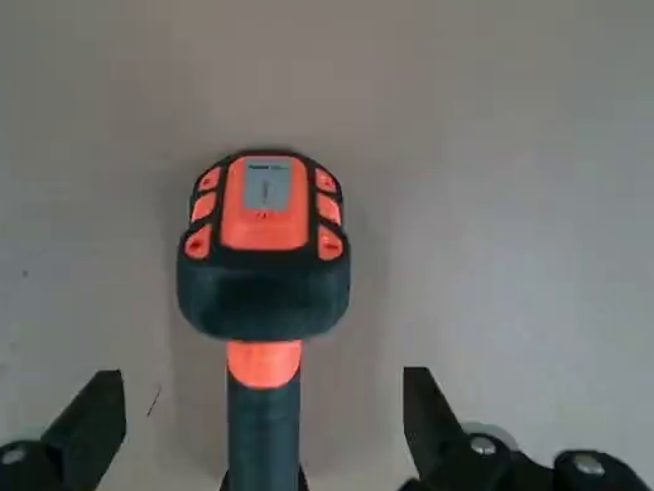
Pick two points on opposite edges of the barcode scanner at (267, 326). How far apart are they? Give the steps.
Physical span ≈ 5.1 cm
Endpoints: (195, 326), (332, 326)
Apparent span = 332 − 195 = 137 px
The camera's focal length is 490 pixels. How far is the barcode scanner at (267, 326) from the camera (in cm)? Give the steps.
Distance = focal length × physical span / apparent span = 490 × 5.1 / 137 = 18.2 cm
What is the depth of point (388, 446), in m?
0.275
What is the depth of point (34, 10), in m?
0.241
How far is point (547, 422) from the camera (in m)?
0.276
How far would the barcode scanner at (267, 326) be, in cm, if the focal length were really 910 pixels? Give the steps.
Distance = focal length × physical span / apparent span = 910 × 5.1 / 137 = 33.9 cm
